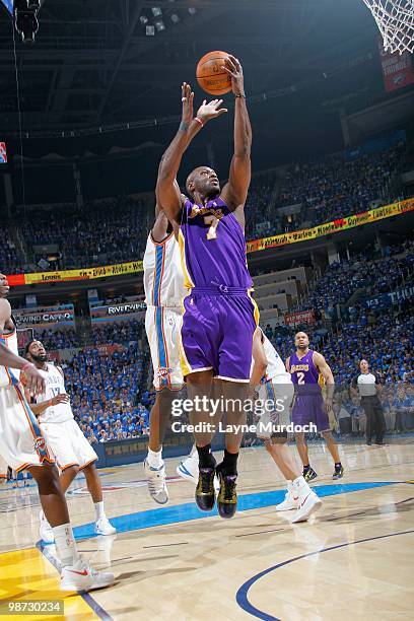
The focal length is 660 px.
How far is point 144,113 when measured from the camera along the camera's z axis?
31.5 metres

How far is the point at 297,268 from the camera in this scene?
30.4 m

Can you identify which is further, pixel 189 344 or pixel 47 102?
pixel 47 102

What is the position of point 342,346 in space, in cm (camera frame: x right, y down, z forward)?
(466, 124, 2273)

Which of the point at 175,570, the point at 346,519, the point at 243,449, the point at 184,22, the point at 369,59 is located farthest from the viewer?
the point at 369,59

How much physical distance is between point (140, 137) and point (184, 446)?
62.9ft

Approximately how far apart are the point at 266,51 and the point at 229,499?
26.9 meters

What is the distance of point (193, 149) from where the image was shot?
3272 cm

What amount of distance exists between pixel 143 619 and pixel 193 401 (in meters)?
1.27

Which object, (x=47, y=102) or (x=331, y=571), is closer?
(x=331, y=571)

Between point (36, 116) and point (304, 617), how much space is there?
30.2 m

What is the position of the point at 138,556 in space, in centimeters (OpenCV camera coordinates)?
(-55, 199, 535)

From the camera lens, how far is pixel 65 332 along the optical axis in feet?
97.0

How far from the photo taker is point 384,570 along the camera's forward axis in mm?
3809

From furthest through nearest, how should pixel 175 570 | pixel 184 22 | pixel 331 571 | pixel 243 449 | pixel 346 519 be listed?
1. pixel 184 22
2. pixel 243 449
3. pixel 346 519
4. pixel 175 570
5. pixel 331 571

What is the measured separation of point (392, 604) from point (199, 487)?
1379mm

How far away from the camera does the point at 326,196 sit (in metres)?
28.7

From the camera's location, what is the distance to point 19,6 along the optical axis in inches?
375

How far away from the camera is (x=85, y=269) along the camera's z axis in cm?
2947

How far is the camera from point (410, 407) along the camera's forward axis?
13570mm

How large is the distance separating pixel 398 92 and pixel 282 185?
6472 millimetres

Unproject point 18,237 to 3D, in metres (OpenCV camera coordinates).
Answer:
(-8.74, -3.37, 30.67)

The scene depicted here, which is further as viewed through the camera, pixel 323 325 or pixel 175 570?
pixel 323 325
